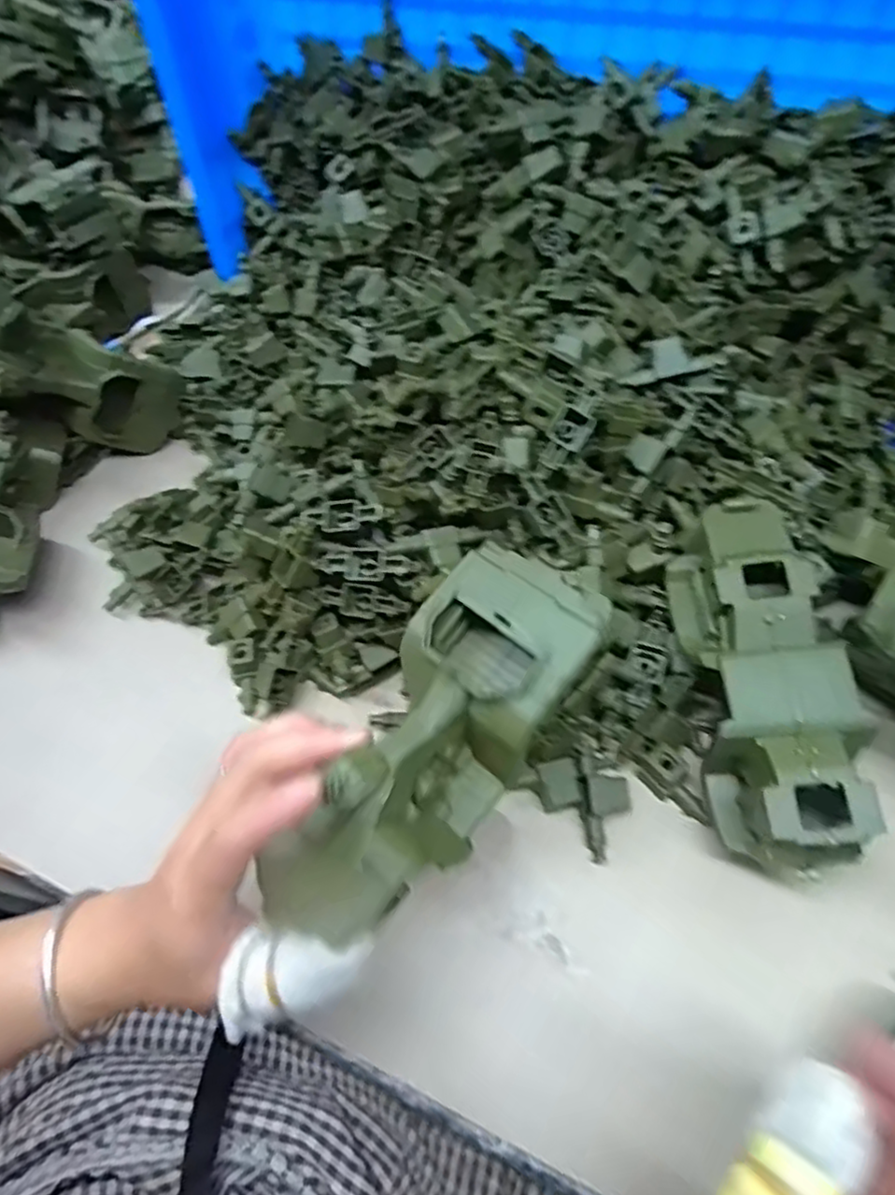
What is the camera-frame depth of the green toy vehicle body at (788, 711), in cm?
35.7
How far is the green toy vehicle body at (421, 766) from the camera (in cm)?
28.4
